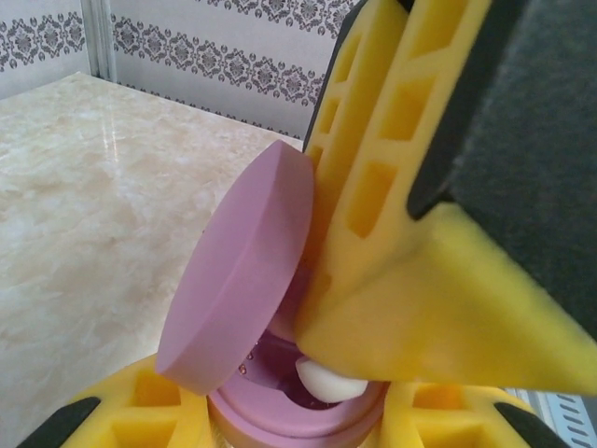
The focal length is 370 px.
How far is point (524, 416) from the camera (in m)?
0.057
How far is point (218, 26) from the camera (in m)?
0.689
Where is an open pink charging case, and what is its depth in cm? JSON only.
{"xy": [238, 281], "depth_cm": 5.0}
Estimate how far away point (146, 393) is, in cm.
7.0
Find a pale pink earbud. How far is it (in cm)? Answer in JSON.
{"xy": [328, 381], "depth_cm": 6.4}
